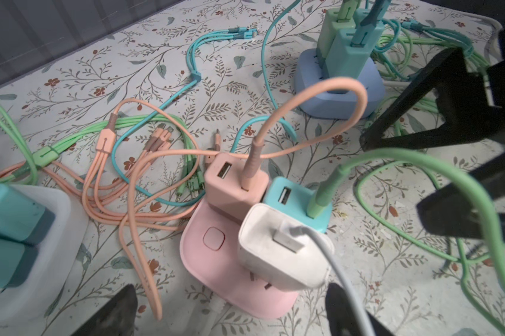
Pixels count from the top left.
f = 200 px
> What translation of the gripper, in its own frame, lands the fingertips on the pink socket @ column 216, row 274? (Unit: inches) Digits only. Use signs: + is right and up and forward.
(-0.4, -1.5, 1.7)
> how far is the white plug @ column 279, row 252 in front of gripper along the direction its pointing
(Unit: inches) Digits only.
0.5
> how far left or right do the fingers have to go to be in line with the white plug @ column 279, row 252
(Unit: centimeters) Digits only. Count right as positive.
2.5
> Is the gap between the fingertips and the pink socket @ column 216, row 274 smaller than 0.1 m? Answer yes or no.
yes
